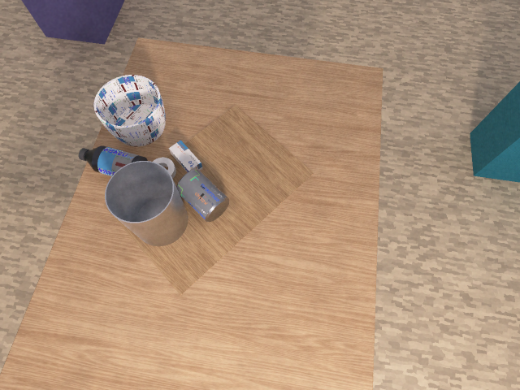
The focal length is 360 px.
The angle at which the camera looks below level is 66°.
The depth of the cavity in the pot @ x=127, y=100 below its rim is 3.8 in.
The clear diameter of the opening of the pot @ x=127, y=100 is 5.9 in.
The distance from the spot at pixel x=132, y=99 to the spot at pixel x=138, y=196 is 12.0 in.
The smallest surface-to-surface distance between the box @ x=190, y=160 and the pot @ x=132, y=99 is 2.2 in.
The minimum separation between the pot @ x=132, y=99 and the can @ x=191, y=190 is 6.3 in.
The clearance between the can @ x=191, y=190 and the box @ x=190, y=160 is 0.8 in.
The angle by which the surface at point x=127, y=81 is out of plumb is 1°.
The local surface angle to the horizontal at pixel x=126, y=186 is 89°.
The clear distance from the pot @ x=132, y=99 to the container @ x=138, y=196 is 5.6 in.
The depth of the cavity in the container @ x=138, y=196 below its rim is 6.7 in.
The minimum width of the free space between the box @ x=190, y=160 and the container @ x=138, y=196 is 2.7 in.
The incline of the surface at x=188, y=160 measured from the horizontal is 0°.
